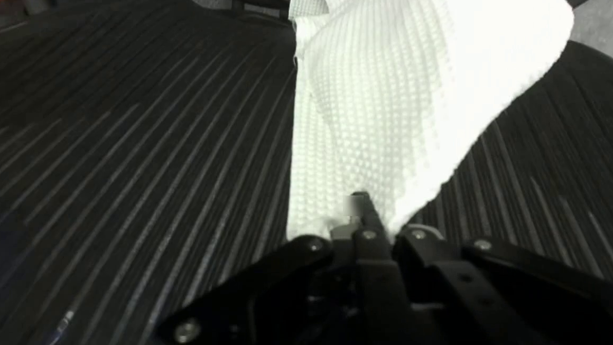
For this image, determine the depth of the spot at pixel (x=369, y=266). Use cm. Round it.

The spot at pixel (x=369, y=266) has a depth from the camera of 10 cm.

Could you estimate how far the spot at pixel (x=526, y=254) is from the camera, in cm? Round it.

Along the camera's viewing axis, the spot at pixel (x=526, y=254) is 12 cm out.

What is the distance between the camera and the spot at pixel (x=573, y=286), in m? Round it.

The range from the camera to the spot at pixel (x=573, y=286) is 0.10 m.

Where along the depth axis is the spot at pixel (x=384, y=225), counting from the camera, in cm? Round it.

In camera coordinates, the spot at pixel (x=384, y=225) has a depth of 14 cm.

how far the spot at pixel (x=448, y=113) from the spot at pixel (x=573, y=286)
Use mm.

A string stretched from the spot at pixel (x=448, y=113) to the spot at pixel (x=573, y=286) would measure 74 mm.

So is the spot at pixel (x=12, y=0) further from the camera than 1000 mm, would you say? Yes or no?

No.

